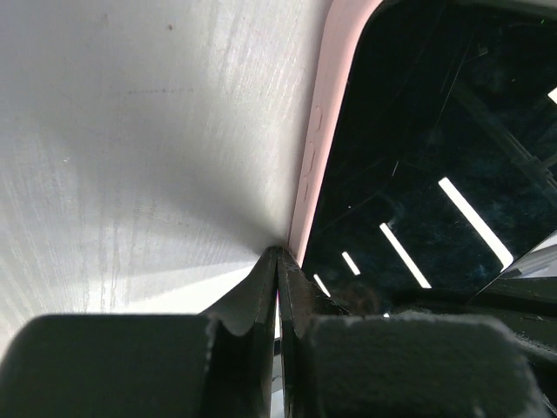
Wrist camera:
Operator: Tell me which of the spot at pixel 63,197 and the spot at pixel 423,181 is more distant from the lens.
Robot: spot at pixel 423,181
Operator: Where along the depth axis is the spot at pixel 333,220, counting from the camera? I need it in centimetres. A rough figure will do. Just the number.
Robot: 12
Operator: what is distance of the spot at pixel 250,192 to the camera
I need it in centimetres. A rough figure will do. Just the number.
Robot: 11
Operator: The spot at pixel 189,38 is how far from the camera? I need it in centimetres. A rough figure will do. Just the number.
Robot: 7
